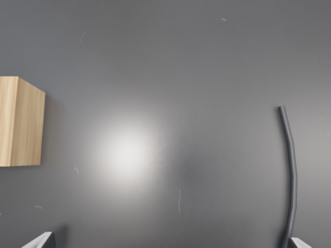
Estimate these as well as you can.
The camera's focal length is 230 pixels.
* **the spot at 75,95 depth (from camera):** 0.14m
* **depth at the spot at 285,182:** 0.13m
* **the spot at 303,94 distance to camera:** 0.14m
* **camera-to-spot at 56,222 distance:** 0.13m
* **the spot at 44,220 vs the spot at 279,58 nearer:** The spot at 44,220
